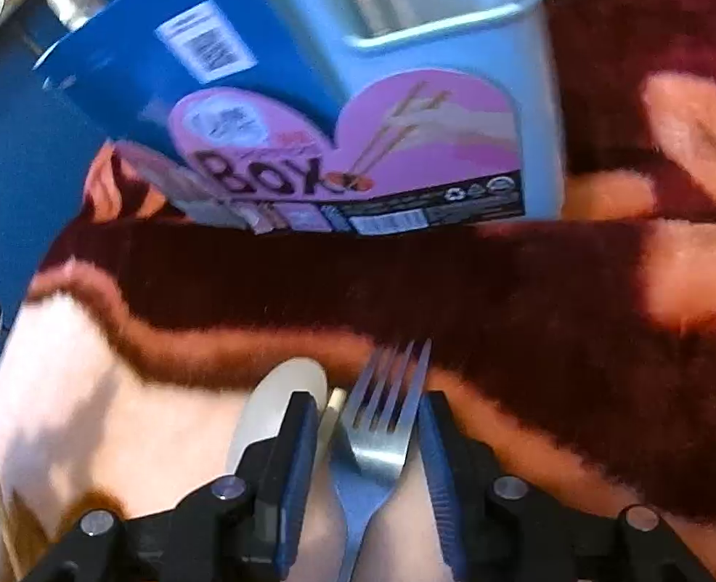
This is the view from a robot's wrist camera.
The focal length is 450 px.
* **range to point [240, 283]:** 7.2 inches
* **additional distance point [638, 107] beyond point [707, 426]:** 2.3 inches
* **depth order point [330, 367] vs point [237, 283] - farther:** point [237, 283]
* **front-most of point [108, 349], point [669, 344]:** point [669, 344]
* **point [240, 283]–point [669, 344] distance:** 6.2 inches
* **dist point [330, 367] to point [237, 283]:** 2.4 inches
